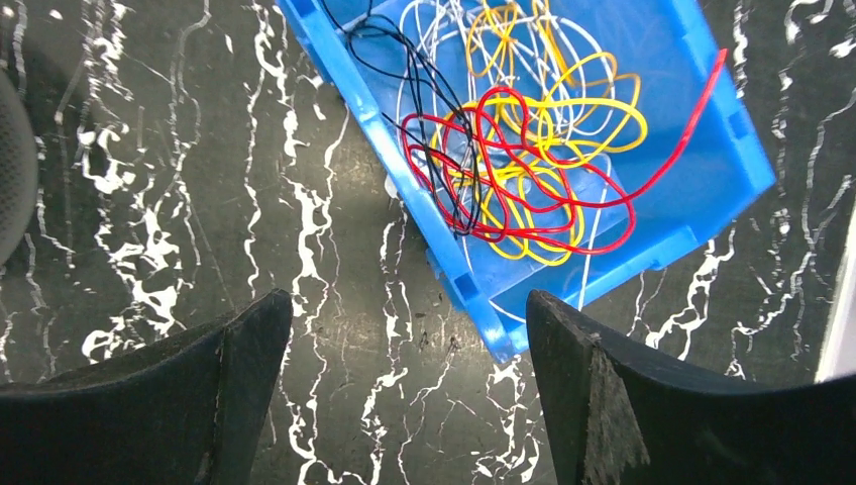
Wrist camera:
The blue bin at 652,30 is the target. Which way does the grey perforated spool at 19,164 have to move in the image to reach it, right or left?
right
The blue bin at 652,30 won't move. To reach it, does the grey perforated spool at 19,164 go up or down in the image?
up
